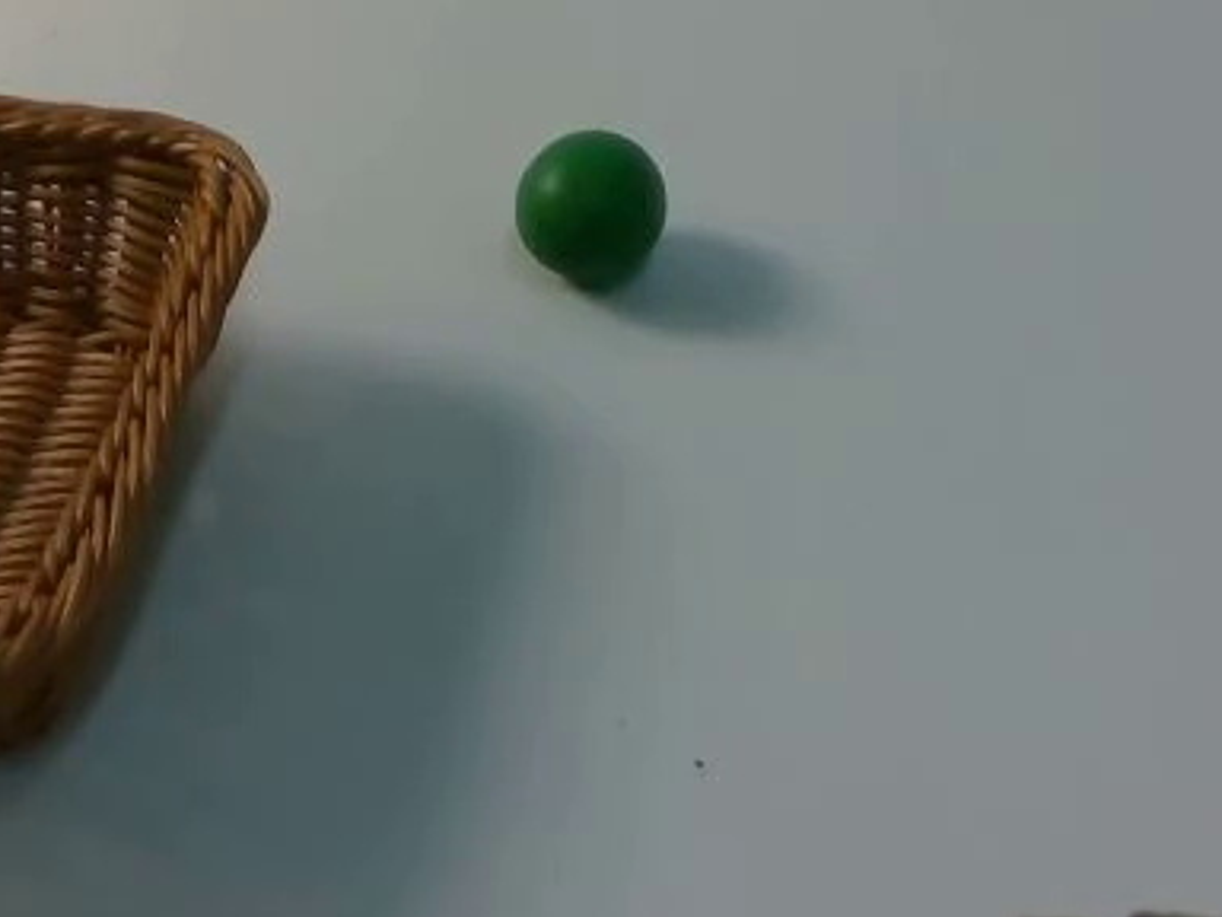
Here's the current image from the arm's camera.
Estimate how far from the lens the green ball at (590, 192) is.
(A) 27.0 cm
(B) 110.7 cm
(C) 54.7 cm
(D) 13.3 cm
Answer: C
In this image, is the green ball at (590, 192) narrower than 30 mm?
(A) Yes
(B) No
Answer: B
